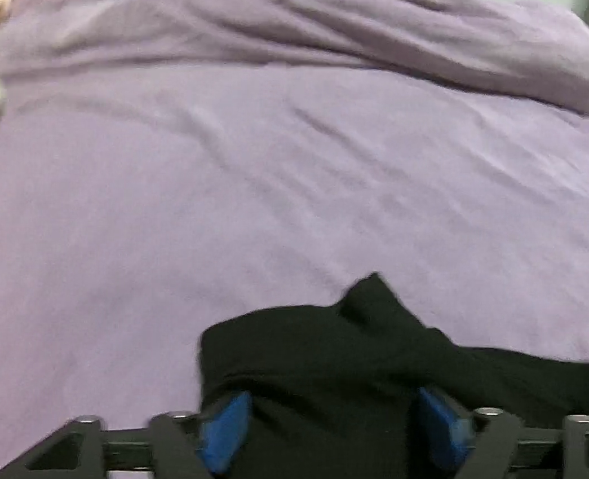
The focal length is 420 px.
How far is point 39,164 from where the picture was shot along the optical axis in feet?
1.05

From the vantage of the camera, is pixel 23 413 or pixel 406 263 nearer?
pixel 23 413

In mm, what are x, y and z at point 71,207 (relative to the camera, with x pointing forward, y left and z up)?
(268, 157, 26)

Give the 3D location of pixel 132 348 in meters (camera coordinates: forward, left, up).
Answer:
(0.178, 0.075, -0.048)

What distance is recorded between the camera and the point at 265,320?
167 millimetres

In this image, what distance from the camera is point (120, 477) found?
0.393ft

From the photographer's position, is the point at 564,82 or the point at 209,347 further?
the point at 564,82

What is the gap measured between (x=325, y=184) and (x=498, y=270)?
0.439 ft

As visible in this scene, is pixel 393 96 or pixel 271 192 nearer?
pixel 271 192

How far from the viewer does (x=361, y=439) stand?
0.425 ft

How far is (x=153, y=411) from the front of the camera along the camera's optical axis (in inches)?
6.02

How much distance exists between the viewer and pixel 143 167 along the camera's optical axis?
314 millimetres

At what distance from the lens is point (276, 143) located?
0.35 meters

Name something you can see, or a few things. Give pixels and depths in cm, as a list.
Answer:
- purple bed cover [274,171]: 31.3 cm
- small black garment [360,346]: 15.0 cm

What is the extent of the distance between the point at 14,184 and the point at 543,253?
412mm

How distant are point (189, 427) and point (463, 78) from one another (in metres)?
0.64

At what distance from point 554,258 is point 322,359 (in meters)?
0.20

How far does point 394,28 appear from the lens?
57.8 centimetres
